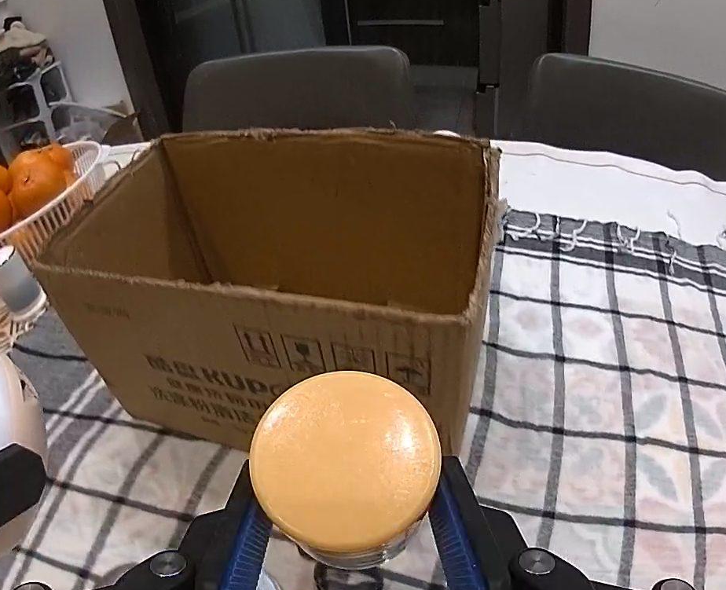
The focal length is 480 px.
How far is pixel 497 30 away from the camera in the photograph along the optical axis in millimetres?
1404

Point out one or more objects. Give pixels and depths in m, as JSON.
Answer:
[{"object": "box", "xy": [278, 276], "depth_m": 0.379}, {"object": "bench", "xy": [694, 404], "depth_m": 0.285}, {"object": "yellow-lidded jar", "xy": [344, 475], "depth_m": 0.090}]

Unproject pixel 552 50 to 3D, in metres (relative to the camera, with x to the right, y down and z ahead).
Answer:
(0.608, -0.801, 1.339)

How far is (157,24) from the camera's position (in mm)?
1479

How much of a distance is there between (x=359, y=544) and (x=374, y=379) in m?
0.036

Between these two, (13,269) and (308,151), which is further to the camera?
(13,269)

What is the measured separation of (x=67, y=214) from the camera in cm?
48.0

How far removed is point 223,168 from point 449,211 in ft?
0.510

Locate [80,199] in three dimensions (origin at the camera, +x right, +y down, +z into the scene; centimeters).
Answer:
(-33.1, -12.2, 49.7)

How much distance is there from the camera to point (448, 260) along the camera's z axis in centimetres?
31.9

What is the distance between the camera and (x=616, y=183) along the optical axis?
0.517 meters

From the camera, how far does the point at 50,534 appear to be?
0.815 feet

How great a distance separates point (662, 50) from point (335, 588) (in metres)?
1.494

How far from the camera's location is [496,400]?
30.8cm

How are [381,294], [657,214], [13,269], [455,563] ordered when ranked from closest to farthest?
[455,563], [381,294], [13,269], [657,214]

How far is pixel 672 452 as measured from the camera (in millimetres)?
260

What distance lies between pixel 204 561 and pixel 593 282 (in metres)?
0.393
